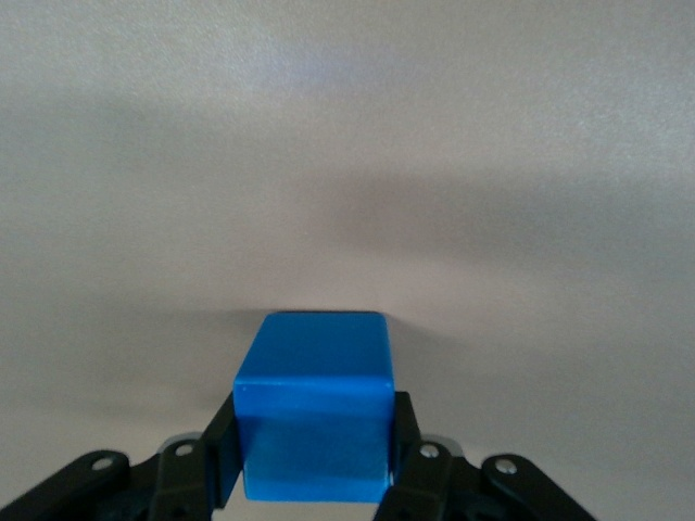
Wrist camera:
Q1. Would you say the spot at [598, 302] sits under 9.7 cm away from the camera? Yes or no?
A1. No

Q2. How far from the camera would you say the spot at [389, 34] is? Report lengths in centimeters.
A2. 14.5 cm

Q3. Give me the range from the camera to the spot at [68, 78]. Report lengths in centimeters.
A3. 15.4 cm

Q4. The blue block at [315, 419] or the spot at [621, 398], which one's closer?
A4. The blue block at [315, 419]

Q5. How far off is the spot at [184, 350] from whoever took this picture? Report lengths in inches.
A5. 7.4 in

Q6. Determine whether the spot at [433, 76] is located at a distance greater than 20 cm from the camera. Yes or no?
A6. No

